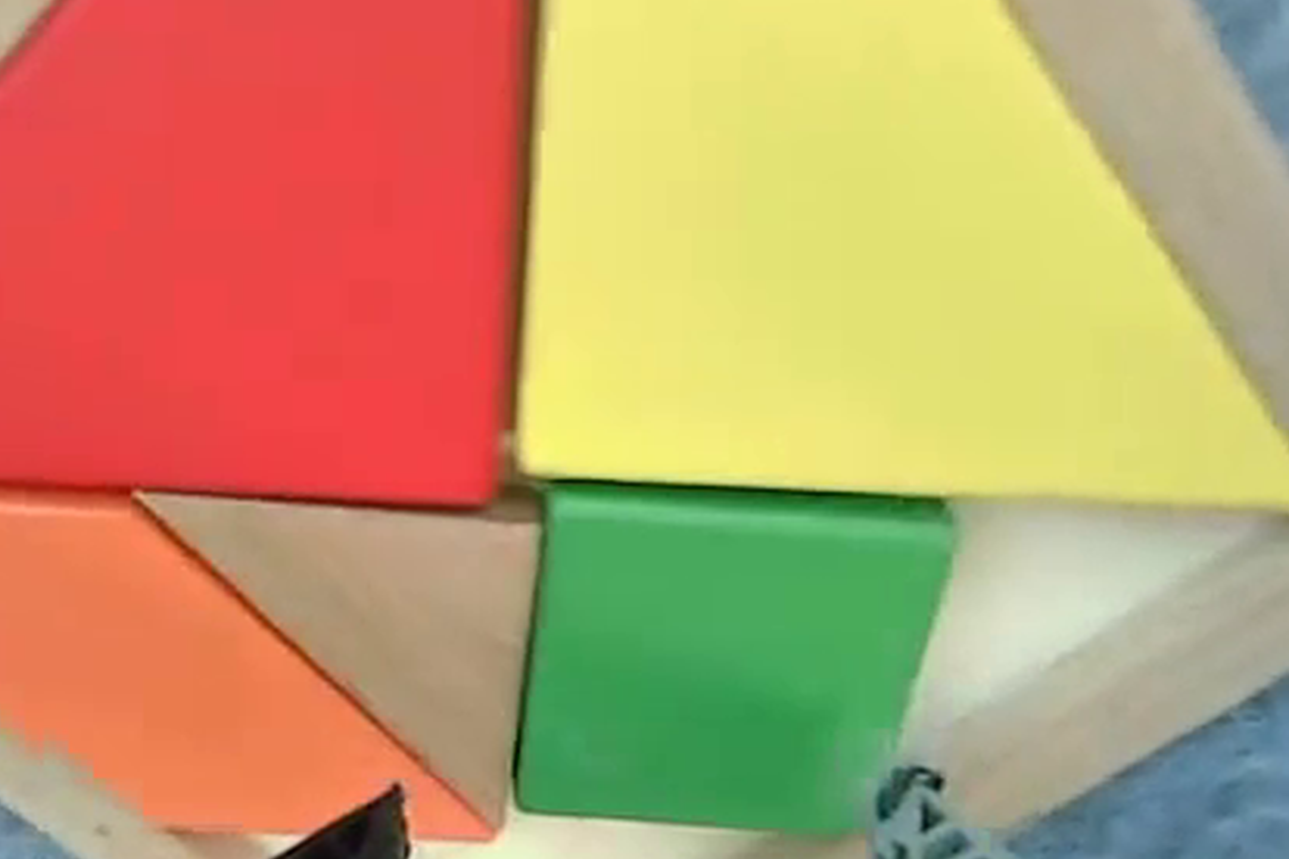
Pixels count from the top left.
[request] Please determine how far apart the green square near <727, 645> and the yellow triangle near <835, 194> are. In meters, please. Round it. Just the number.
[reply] 0.04
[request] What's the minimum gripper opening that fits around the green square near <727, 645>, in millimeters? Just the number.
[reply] 35
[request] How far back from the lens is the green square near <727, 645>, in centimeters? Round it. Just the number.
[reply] 13
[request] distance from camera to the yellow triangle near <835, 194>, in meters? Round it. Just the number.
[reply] 0.11
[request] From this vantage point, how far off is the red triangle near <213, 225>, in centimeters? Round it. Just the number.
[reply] 11
